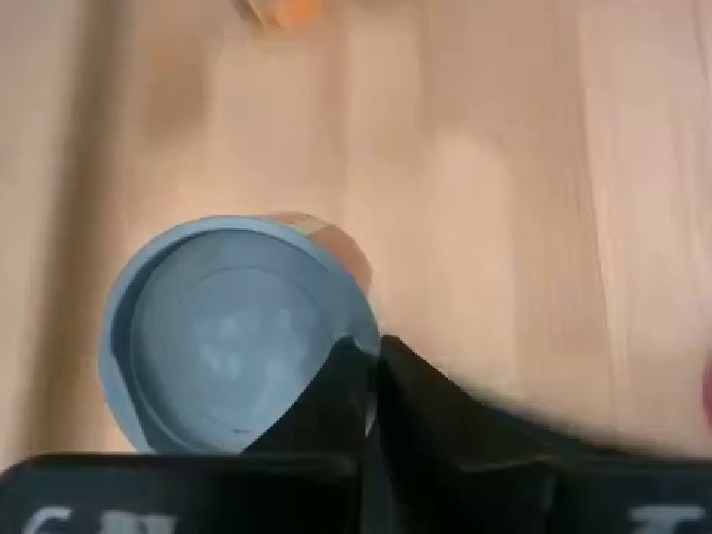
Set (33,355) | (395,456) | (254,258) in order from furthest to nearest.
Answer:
(33,355)
(254,258)
(395,456)

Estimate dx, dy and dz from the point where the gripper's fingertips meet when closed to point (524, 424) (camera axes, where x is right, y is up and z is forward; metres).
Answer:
(0.083, -0.061, 0.141)

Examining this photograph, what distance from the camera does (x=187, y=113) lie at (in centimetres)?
31.3

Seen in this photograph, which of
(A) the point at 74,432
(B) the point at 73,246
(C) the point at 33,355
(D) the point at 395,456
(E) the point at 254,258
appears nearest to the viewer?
(D) the point at 395,456

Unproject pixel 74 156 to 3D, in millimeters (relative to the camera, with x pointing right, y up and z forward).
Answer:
(-191, 75, 311)

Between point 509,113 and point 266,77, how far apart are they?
15.6 centimetres

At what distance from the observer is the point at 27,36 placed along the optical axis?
28.0 cm

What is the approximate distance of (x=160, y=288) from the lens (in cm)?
12.6

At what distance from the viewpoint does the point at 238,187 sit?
11.72 inches

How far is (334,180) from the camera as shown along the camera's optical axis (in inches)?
11.60

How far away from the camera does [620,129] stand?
0.952ft

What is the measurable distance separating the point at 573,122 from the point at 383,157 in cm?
11.3

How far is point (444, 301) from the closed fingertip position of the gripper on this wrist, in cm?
17.0

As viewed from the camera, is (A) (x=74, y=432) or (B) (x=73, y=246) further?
(B) (x=73, y=246)

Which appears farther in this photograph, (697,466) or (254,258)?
(254,258)

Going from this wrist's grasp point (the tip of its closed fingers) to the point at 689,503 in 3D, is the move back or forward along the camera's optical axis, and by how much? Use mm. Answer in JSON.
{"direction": "back", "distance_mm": 73}

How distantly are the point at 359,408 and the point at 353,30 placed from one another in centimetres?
30.5

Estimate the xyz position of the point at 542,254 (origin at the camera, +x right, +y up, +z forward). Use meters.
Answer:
(0.103, 0.007, 0.276)

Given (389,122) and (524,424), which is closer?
(524,424)

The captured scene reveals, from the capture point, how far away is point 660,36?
303 millimetres

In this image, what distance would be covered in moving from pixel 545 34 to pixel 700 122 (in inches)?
4.05

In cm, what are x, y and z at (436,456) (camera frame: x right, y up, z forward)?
(1.0, -2.5, 6.3)

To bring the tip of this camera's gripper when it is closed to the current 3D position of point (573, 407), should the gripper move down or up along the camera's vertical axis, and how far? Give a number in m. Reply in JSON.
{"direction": "down", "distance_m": 0.053}

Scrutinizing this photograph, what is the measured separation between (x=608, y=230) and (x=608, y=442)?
113mm

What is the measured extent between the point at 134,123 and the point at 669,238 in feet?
1.094

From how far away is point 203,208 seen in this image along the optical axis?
29.6 centimetres

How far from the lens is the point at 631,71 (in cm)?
29.8
